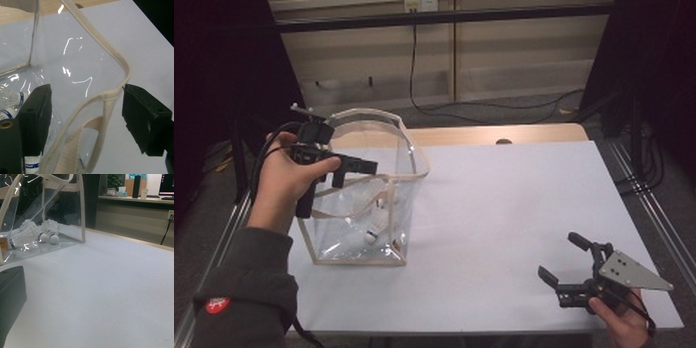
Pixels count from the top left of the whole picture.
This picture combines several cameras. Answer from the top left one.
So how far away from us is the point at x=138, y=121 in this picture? Approx. 84 millimeters
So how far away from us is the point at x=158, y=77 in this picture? Approx. 495 millimeters
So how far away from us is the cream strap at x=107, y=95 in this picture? Approx. 141 millimeters
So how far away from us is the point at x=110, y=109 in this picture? Approx. 151 millimeters
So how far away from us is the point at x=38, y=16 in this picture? Approx. 216 millimeters
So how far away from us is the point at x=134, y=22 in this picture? Approx. 570 millimeters
